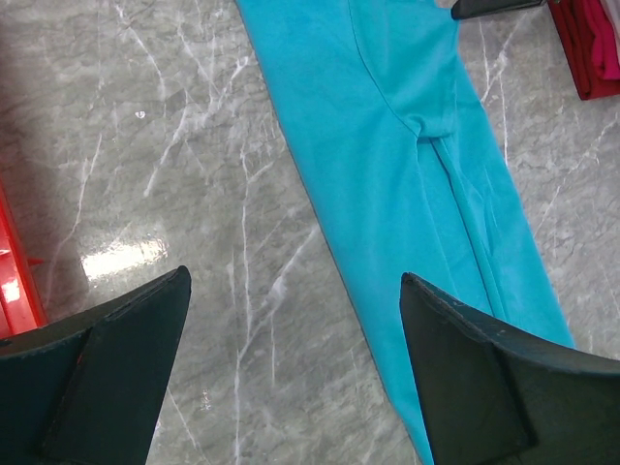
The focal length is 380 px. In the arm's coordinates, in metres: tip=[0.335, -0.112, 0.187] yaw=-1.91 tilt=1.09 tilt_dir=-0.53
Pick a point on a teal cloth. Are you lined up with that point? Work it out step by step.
Teal cloth: pixel (405, 174)
Going straight down, the gripper lands at: (231, 290)
Offset right in the image ≈ 0.154 m
Offset up in the image ≈ 0.111 m
Image right, in the arm's axes = (cos(yaw), sin(yaw)) = (cos(-1.91), sin(-1.91)) = (-0.333, -0.943)
Image up, in the arm's axes = (-sin(yaw), cos(yaw)) = (0.943, -0.333)
Move = offset right × image right + offset up × image up = 0.154 × (-0.333, -0.943) + 0.111 × (0.943, -0.333) = (0.053, -0.182) m
Goal = tip + move = (0.335, -0.112) + (0.053, -0.182) = (0.388, -0.294) m
Distance to move = √(0.053² + (-0.182)²) = 0.190 m
Lined up (within 0.02 m)? 0.190 ≥ 0.02, so no
